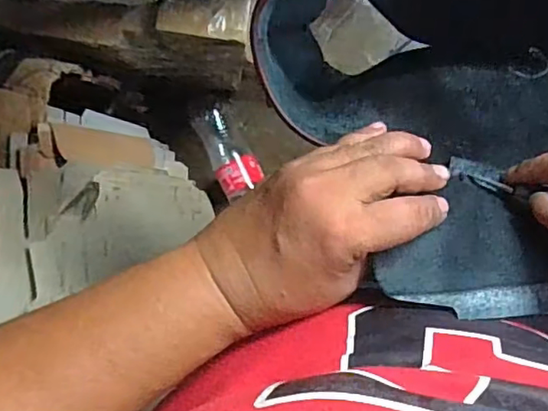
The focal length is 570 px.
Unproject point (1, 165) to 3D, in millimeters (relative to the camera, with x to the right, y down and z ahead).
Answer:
(-222, -31, 556)

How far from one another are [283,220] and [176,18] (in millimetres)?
377

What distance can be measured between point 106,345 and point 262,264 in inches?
2.97

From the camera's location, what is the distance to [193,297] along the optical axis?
10.97 inches

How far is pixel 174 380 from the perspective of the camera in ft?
0.92

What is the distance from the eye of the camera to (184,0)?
58.2 centimetres

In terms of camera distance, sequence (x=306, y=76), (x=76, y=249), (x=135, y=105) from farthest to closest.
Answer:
(x=135, y=105) > (x=76, y=249) > (x=306, y=76)

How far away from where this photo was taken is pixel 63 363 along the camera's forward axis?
0.871 feet

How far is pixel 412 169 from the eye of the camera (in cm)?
28.9

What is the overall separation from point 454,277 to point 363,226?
6.5cm

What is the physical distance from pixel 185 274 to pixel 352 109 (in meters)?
0.15

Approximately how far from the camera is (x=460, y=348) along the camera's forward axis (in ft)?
0.81

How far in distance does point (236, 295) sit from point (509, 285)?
0.14 meters

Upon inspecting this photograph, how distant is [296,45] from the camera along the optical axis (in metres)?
0.37

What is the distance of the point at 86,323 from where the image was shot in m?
0.28

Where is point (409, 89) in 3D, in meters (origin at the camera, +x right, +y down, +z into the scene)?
(0.083, -0.069, 0.336)

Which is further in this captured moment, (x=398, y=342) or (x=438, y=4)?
(x=438, y=4)

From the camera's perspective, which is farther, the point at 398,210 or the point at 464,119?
the point at 464,119

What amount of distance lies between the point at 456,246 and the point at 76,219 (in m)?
0.40

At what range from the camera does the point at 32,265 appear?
1.789 ft

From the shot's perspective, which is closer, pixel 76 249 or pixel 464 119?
pixel 464 119

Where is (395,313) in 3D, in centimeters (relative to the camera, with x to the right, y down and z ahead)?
(6.2, 5.4, 27.8)

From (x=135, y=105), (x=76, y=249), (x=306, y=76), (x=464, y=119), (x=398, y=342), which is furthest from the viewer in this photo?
(x=135, y=105)
